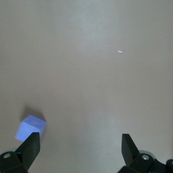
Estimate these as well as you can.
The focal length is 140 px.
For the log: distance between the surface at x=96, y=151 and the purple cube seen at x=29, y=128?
Approx. 9.3 inches.
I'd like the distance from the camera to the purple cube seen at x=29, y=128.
Approx. 16.1 inches.
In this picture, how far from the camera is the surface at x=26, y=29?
Approx. 16.7 inches.
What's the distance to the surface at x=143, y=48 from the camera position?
Approx. 16.6 inches.
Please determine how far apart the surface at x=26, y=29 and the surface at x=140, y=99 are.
Approx. 16.4 inches.
